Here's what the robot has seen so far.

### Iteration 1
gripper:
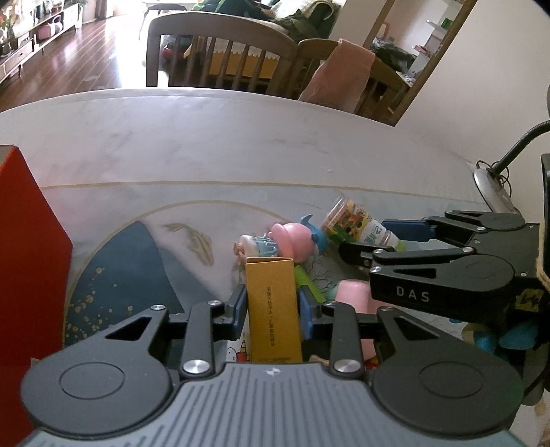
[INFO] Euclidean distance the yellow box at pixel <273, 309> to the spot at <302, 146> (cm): 23.7
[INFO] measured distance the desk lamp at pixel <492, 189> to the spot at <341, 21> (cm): 167.2
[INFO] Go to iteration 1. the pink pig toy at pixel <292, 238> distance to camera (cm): 20.1
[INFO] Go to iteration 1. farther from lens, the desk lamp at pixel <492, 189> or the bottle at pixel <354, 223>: desk lamp

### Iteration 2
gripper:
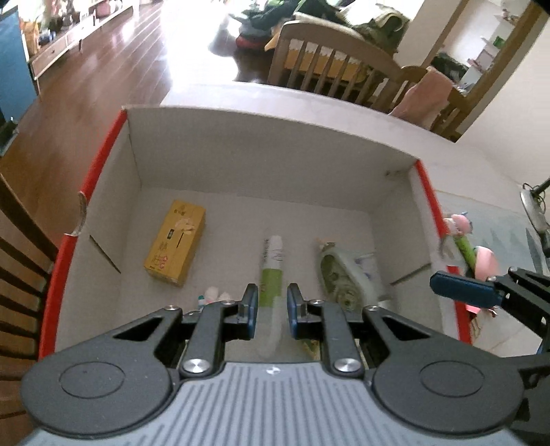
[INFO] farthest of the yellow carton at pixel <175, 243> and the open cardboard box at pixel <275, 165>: open cardboard box
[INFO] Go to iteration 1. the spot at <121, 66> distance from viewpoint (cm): 163.8
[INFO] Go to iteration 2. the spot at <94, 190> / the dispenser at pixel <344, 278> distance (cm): 22.4

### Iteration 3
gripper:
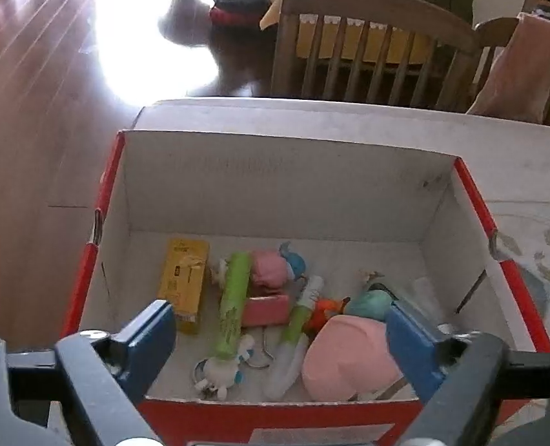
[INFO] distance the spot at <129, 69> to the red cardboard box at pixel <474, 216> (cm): 210.9
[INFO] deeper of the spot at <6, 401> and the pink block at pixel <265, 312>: pink block at pixel <265, 312>
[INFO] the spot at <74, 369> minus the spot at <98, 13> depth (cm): -248.4
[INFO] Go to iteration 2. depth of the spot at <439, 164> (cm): 44.4
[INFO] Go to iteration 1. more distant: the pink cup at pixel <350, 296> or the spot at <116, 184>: spot at <116, 184>
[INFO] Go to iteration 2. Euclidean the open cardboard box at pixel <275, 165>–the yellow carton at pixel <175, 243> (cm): 11.9
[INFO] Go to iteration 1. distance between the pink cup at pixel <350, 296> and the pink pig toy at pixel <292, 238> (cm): 6.4
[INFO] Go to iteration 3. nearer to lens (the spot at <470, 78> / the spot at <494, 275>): spot at <494, 275>
